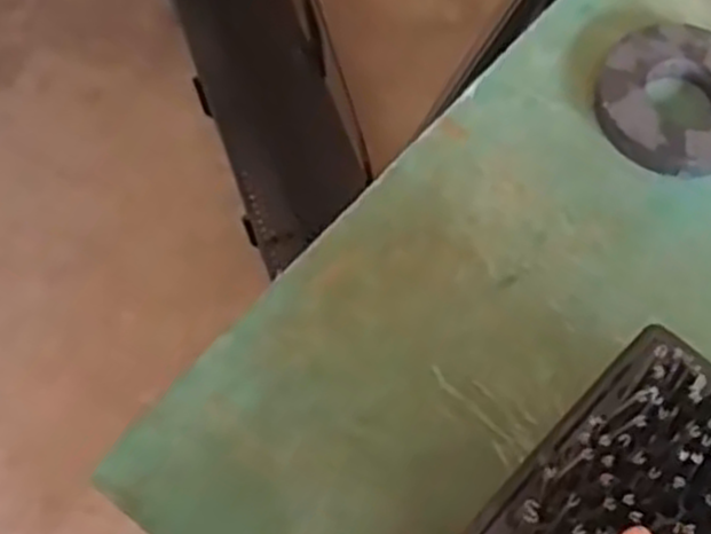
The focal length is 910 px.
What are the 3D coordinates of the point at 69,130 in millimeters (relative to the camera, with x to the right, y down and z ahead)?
(-363, -175, 1276)

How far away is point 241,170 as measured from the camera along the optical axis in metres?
1.183

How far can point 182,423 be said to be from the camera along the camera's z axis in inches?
17.74

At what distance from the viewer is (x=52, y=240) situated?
1.216m

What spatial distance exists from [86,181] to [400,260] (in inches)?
32.60

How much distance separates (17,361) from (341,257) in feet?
2.568

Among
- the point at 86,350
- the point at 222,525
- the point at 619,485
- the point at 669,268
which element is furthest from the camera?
the point at 86,350

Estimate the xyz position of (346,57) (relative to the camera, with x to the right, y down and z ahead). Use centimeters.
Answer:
(-0.8, -28.0, 126.6)

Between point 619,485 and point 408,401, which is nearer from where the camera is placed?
point 619,485

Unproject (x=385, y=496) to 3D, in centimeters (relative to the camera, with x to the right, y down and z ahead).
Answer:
(1.4, 10.9, 43.0)

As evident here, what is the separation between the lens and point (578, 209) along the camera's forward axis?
50.1 centimetres

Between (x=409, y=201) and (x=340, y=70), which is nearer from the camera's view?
(x=409, y=201)

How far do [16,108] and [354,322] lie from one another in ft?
3.195

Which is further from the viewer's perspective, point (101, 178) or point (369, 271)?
point (101, 178)

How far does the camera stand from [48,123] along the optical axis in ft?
4.238

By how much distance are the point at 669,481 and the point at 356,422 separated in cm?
18.0

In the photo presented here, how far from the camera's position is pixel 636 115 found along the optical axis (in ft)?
1.655

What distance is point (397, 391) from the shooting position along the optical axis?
456mm

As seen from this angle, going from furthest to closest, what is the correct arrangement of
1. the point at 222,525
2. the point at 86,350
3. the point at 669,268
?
the point at 86,350, the point at 669,268, the point at 222,525

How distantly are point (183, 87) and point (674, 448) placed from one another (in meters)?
1.047

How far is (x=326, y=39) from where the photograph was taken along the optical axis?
50.38 inches

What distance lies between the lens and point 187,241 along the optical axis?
3.821ft

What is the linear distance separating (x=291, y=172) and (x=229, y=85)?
15.8cm
